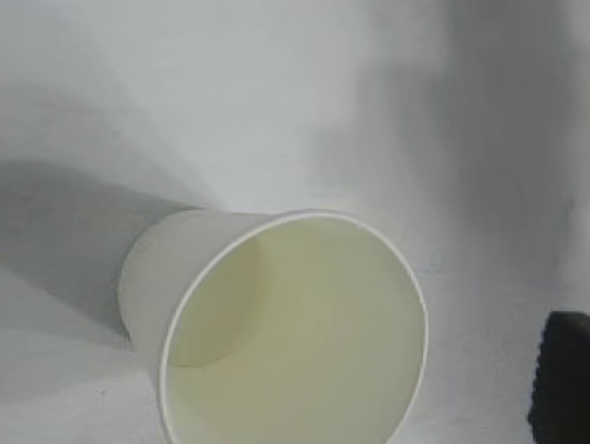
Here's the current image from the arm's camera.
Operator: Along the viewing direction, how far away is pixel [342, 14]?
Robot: 268 mm.
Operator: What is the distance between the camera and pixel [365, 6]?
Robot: 272 mm.
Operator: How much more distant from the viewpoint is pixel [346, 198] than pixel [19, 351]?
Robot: 46 mm.
